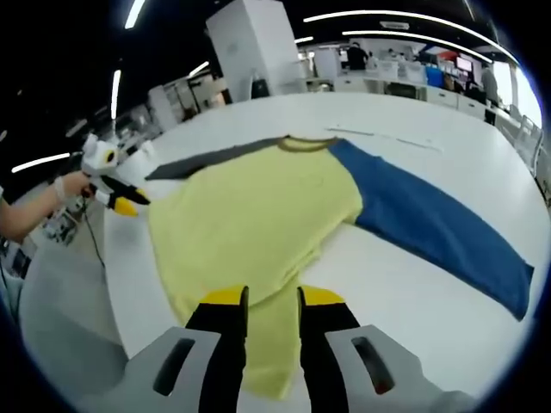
Input: In three-dimensional space, how far apart are the point at [171, 82] and the point at [202, 294]?
Options: 6.67 meters | 4.18 meters
Output: 6.67 meters
Input: Can you estimate how far the point at [390, 219] is from the point at [162, 263]?
Options: 1.36 meters | 0.62 meters | 0.28 meters
Output: 0.28 meters
Input: For this image, determine the depth of the point at [357, 350].
Options: 0.03 meters | 0.05 meters
Output: 0.05 meters
Input: The point at [162, 263] — depth?
Options: 0.20 meters | 0.64 meters | 0.36 meters
Output: 0.20 meters
Input: Who's farther from the camera here, the point at [263, 298] or the point at [331, 241]?
Options: the point at [331, 241] | the point at [263, 298]
Output: the point at [331, 241]
